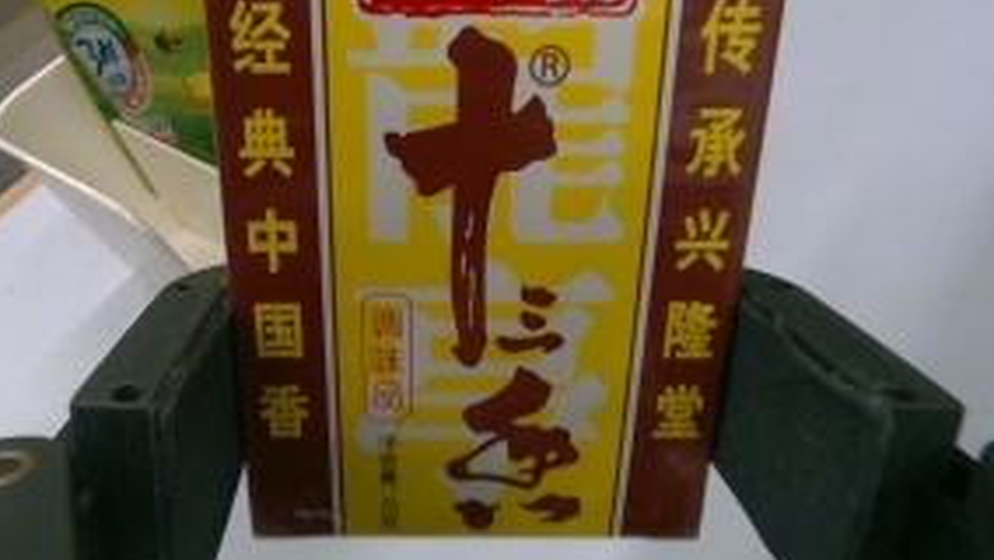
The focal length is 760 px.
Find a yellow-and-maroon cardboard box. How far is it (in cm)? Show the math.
Pixel: (498, 19)
Edges: (225, 194), (750, 194)
Size in pixels = 750 - 225 = 525 px
True size: about 5.4 cm
Depth = focal length * true size / size in pixels = 760 * 5.4 / 525 = 7.8 cm
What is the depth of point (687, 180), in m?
0.078
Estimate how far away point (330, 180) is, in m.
0.078
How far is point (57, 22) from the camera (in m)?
0.268
